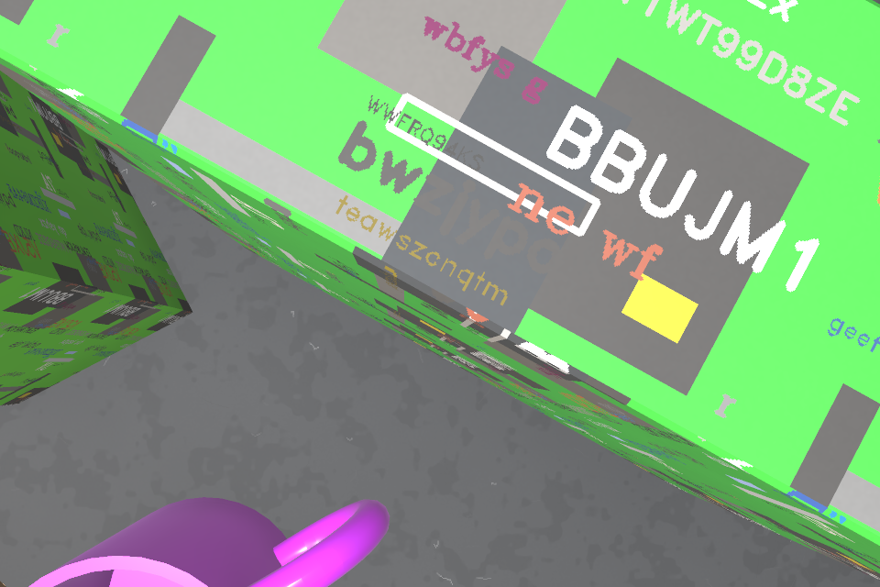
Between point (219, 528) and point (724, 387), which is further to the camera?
point (219, 528)

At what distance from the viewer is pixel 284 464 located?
34.5cm

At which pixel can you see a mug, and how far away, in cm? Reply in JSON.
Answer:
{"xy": [225, 548], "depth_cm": 27.8}

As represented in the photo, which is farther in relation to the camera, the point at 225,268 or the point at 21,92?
the point at 225,268

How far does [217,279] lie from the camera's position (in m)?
0.35

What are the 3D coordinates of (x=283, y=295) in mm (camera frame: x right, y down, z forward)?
(-51, 1, 348)

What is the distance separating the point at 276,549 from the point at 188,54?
225mm

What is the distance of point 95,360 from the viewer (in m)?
0.34

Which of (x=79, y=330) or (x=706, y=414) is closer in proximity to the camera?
(x=706, y=414)

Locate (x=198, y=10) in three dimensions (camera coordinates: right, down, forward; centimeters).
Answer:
(-2.6, -3.1, 11.5)

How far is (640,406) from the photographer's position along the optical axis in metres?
0.11

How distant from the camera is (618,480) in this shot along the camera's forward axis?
0.35 meters

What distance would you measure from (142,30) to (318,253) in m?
0.04

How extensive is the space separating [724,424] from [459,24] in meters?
0.05

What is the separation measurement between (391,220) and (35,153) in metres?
0.16

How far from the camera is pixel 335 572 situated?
256mm

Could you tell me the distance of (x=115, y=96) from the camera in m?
0.11

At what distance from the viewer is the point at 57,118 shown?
293 millimetres
